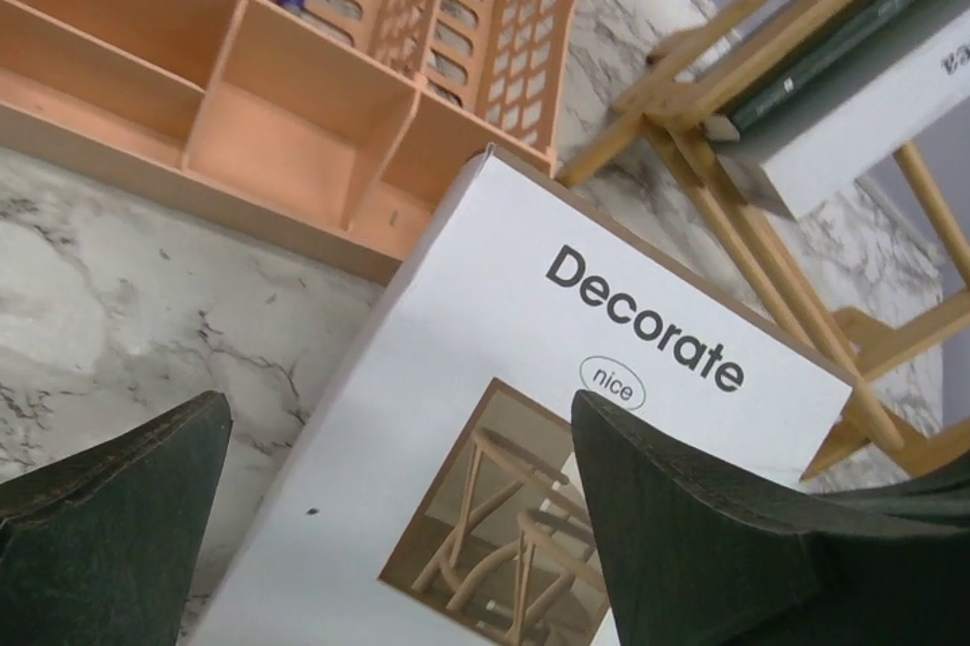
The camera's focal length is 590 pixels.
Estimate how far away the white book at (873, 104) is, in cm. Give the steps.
Actual size ≈ 5.6 cm
Edges: (842, 61), (901, 144)
Size in pixels = √((901 − 842)² + (144 − 61)²) = 102 px
Depth = focal length × actual size ÷ size in pixels = 590 × 5.6 ÷ 102 = 32.4 cm
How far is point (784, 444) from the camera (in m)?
0.207
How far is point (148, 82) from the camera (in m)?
0.238
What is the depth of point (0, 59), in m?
0.231
